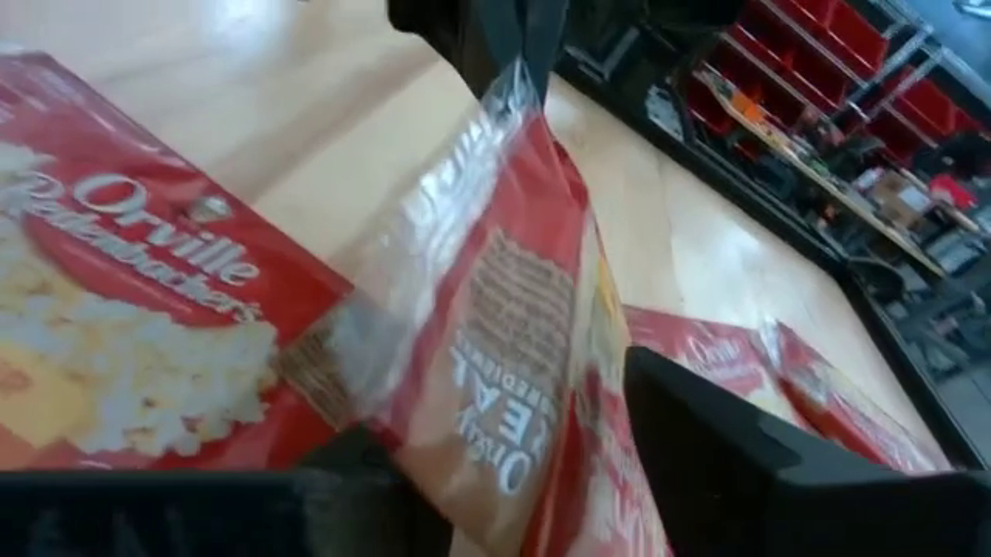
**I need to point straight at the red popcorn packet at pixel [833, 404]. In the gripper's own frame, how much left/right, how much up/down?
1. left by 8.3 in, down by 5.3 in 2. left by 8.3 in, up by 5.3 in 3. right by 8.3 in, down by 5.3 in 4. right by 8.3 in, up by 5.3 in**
3.

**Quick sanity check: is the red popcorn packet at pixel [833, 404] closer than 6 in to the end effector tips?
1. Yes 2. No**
2.

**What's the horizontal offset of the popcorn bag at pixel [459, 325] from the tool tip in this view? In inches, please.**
Left by 0.7 in

